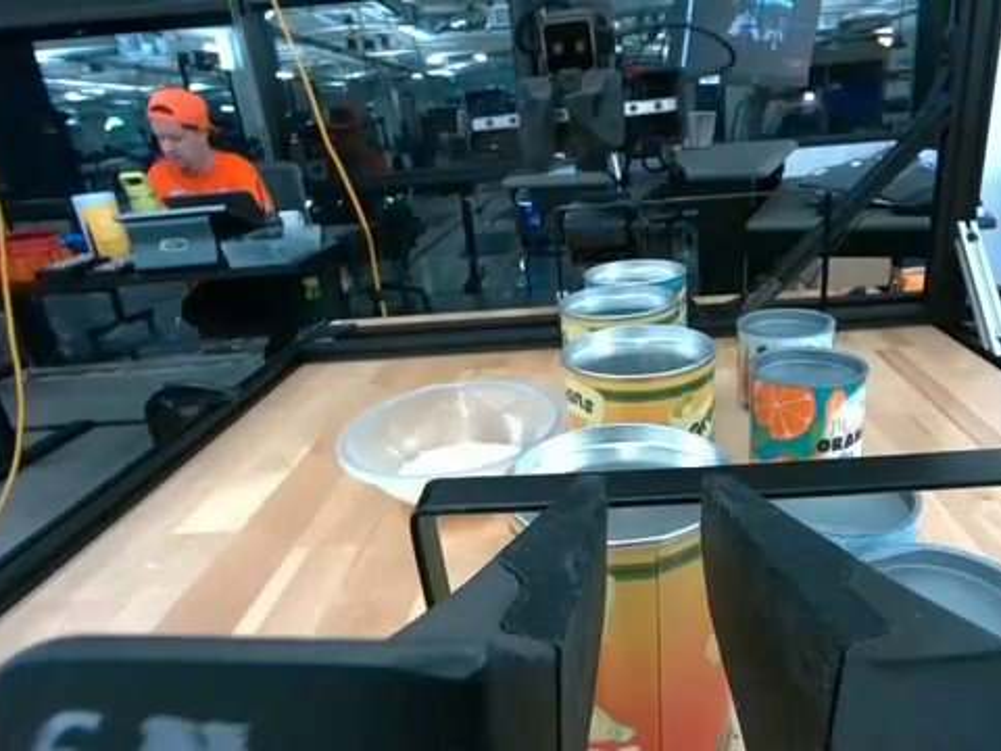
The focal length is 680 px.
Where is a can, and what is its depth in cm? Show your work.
Position in the image: (639, 368)
Opposite edges: (564, 381), (714, 381)
Size in the image = 714 - 564 = 150 px
Physical size: about 6.2 cm
Distance from the camera = focal length * physical size / size in the image = 680 * 6.2 / 150 = 28.1 cm
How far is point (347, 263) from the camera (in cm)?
233.2
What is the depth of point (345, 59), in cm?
342.1
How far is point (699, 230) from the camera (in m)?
1.11
